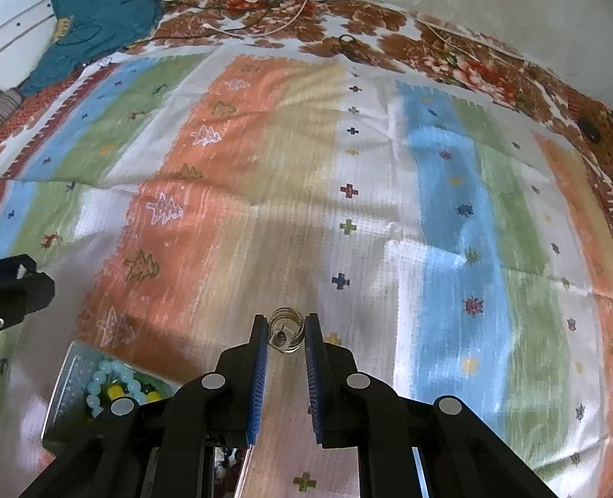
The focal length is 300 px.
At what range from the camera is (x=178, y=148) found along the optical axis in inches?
13.57

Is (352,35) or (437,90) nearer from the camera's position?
(437,90)

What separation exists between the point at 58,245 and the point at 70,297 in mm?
77

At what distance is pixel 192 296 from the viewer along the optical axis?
0.25m

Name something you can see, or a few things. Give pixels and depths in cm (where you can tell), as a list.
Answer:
- ring (286,335)
- tin (68,388): 14.4 cm

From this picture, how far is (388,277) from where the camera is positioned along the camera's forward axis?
267 mm

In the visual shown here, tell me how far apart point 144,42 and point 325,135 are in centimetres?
62.5

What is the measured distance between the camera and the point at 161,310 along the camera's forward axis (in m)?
0.24

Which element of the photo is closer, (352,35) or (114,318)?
(114,318)

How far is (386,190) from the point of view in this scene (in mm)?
327

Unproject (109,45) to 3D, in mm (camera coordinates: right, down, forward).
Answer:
(-517, -554, 521)

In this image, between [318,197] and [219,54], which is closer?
[318,197]

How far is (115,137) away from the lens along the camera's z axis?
34.8 centimetres

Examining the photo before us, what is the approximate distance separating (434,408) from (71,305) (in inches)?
11.91

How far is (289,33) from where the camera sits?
0.56 m

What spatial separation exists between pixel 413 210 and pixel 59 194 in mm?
438

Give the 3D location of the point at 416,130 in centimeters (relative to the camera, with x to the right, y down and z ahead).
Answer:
(16.7, -17.8, 40.3)

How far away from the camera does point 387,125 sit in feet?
1.31
